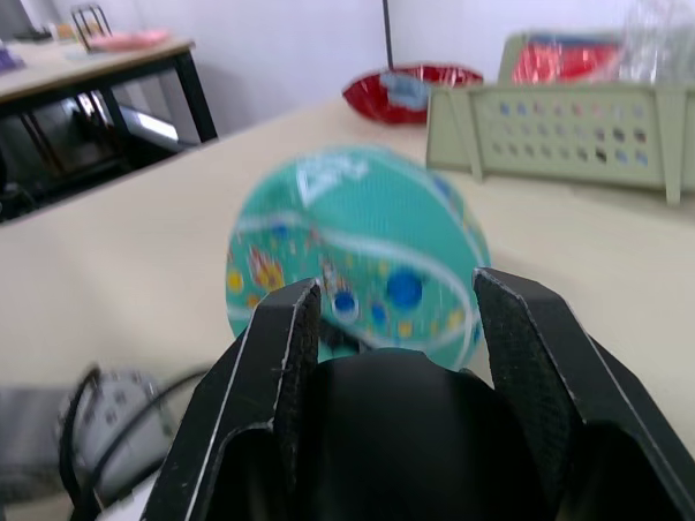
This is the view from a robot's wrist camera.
Measured from the camera, the closer of the surface at (578, 214) and the surface at (152, 442) is the surface at (152, 442).
Relative to the camera, the surface at (619, 167) sits at a depth of four hundred forty-eight millimetres.
The distance from the camera to the surface at (399, 78) is seven hundred eighty-four millimetres.
